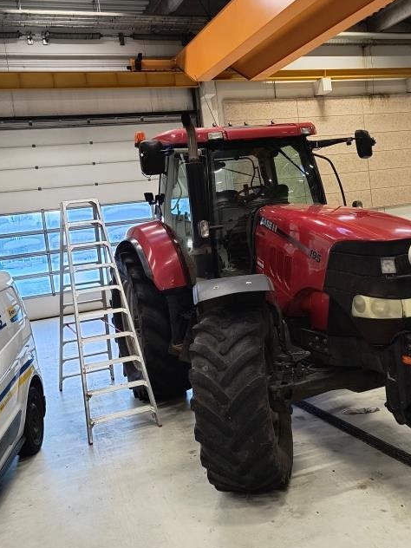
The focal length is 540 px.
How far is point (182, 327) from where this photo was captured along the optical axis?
405 centimetres

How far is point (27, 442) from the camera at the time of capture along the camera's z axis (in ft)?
12.3

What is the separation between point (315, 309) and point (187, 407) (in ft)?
5.90

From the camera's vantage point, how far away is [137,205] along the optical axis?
33.2 feet

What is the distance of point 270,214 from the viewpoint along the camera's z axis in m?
3.32

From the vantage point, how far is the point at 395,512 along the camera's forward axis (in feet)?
8.37

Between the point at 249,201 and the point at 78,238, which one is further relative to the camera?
the point at 78,238

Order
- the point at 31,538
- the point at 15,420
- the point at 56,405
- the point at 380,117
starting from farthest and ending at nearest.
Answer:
1. the point at 380,117
2. the point at 56,405
3. the point at 15,420
4. the point at 31,538

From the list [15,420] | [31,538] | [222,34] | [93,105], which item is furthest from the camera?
[93,105]

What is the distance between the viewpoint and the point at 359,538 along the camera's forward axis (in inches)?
94.6

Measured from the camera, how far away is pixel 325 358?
2907mm

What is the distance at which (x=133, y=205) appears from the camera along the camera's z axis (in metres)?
10.1

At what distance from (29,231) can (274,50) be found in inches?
198

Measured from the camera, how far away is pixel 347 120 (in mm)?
11263

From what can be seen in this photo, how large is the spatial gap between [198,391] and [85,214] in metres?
7.84

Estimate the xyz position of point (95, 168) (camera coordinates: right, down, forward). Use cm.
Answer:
(-195, -189, 969)

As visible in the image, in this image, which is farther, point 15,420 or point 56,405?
point 56,405

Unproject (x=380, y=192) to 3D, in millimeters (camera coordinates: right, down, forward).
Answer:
(3764, -1750, 11497)

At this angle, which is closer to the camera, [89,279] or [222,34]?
[222,34]

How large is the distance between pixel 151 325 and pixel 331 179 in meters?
7.69

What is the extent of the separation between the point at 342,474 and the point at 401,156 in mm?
10062

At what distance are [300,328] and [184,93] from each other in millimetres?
7986

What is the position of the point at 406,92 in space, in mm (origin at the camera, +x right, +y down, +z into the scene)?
(4472, -4049, 11767)
